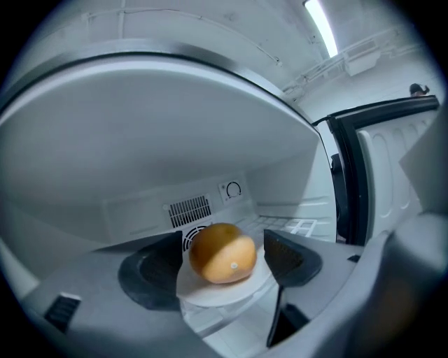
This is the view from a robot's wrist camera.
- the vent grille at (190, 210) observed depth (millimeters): 218
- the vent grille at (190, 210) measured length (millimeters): 88
